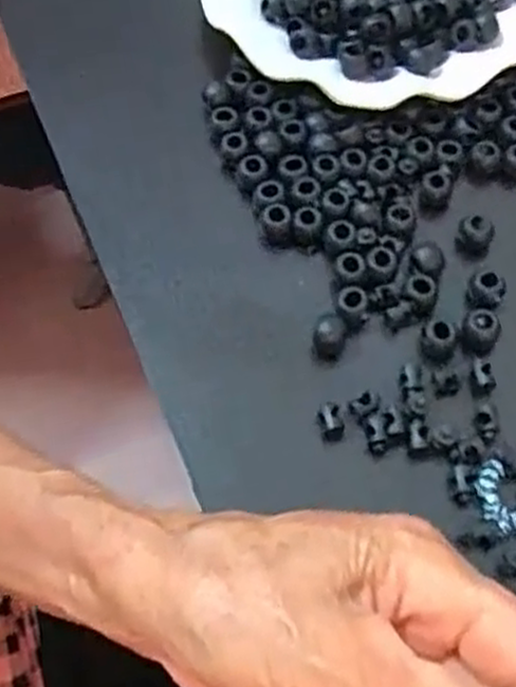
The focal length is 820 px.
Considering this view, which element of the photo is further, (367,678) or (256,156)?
(256,156)

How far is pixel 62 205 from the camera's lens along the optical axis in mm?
1479

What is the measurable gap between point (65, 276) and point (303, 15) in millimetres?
1240

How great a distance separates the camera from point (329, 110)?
37.4cm

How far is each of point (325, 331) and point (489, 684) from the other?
0.137 m

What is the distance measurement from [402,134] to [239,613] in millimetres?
229

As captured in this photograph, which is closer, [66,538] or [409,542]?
[409,542]

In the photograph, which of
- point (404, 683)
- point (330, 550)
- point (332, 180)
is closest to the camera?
point (404, 683)

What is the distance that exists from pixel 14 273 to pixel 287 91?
1290mm

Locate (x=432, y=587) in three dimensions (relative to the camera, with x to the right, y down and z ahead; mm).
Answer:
(49, 67, 236)

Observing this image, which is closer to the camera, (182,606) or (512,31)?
(182,606)

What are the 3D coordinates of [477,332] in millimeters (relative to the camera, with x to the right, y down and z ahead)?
(89, -5, 327)

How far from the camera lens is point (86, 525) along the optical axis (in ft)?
0.875

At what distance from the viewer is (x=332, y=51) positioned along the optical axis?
0.387 meters

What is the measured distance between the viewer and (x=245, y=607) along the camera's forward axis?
0.229m

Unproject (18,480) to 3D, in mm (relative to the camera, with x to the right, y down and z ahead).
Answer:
(-77, 43, 288)

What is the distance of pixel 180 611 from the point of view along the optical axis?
0.766 ft

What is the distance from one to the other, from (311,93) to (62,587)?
0.232 meters

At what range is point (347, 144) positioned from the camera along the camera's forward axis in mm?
366

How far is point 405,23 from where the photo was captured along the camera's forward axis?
0.383 meters

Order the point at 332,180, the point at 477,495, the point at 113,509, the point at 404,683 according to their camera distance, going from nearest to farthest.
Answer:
1. the point at 404,683
2. the point at 113,509
3. the point at 477,495
4. the point at 332,180

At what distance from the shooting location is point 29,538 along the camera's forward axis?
0.279 metres

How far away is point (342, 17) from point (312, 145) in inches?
2.91
